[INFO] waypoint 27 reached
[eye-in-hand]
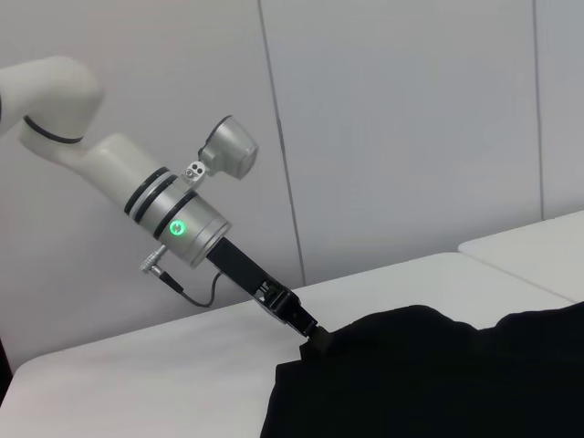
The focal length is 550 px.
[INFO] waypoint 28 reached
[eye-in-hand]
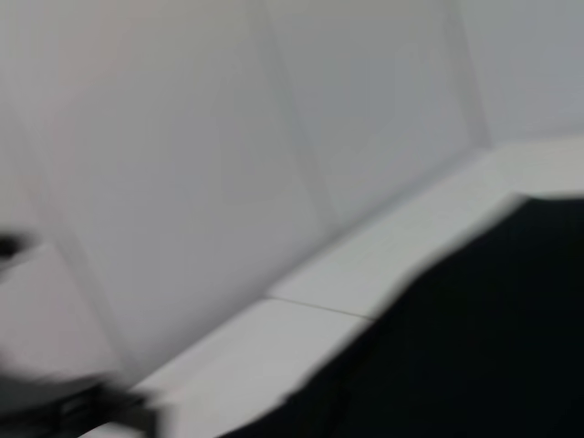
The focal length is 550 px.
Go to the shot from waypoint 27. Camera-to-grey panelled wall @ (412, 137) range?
It's roughly 77.9 cm from the lens.
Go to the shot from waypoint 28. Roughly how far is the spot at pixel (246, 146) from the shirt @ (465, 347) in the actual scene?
Around 49.3 cm.
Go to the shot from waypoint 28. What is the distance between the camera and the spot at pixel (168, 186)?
Approximately 80.9 cm.
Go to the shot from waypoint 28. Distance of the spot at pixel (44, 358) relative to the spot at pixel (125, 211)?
The distance is about 22.2 cm.
